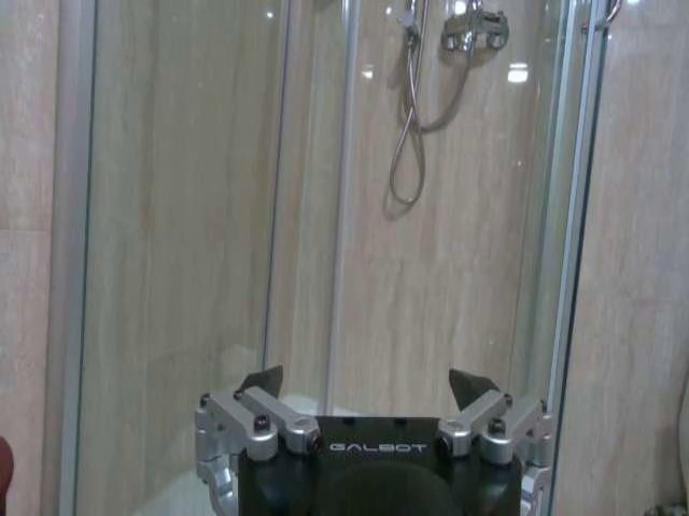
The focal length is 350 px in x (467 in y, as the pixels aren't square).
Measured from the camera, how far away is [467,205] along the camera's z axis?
3.954 ft

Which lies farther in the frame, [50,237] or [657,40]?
[657,40]

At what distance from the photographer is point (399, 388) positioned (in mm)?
1274

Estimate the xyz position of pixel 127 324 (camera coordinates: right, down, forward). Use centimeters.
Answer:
(-43.7, 9.2, 68.5)

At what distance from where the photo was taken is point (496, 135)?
3.876ft

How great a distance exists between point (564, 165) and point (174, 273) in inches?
34.68

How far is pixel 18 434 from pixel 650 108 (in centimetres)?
160.2

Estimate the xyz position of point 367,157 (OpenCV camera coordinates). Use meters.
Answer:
(0.060, -0.290, 1.312)

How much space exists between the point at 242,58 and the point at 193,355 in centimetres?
60.1

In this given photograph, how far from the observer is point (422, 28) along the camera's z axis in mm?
1257

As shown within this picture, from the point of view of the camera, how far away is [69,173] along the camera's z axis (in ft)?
1.939

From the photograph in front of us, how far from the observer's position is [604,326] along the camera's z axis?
1.090 m

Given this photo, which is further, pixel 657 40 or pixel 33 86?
pixel 657 40

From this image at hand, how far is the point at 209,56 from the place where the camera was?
0.819 meters

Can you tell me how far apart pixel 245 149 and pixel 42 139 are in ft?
1.665

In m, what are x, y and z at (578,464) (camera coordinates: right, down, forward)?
(0.718, 0.484, 1.115)

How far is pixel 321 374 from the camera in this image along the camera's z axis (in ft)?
4.453

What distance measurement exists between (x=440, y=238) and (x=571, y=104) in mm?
530

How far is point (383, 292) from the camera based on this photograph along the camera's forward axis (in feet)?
4.230

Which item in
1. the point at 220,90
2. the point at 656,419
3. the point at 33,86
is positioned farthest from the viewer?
the point at 656,419

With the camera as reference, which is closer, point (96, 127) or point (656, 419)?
point (96, 127)

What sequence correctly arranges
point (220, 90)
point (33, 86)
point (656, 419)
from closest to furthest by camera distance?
1. point (33, 86)
2. point (220, 90)
3. point (656, 419)

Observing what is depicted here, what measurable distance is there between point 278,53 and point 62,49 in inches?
26.23
